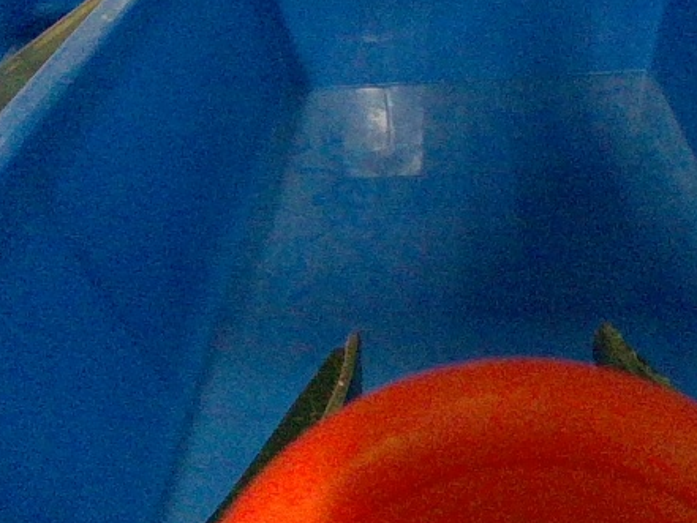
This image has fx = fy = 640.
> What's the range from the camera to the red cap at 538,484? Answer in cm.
6.1 cm.
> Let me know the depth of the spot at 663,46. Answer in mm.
464 mm.
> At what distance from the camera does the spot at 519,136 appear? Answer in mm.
464 mm.
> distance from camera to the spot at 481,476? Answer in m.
0.062 m.
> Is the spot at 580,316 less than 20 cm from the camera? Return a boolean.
False
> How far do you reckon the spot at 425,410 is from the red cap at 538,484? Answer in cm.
1.3 cm.
